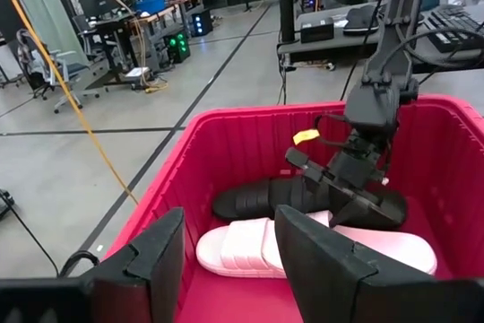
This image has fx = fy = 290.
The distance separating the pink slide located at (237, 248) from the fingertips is 0.395 m.
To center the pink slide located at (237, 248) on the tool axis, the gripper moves 0.047 m to the right and 0.240 m down.
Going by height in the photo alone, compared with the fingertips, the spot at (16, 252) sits lower.
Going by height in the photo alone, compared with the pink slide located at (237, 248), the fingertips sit higher.
